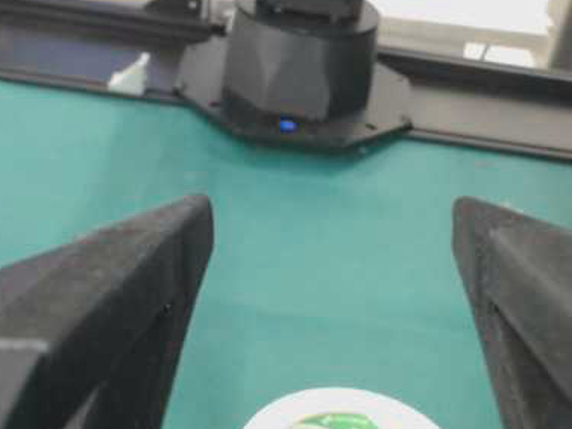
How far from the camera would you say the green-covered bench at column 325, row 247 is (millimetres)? about 655 mm
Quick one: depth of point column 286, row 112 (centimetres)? about 77.1 cm
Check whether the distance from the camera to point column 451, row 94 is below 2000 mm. yes
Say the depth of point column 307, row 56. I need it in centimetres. about 75.1 cm
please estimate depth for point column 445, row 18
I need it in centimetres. about 118.7 cm
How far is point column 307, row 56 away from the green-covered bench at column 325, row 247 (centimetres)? about 17.2 cm
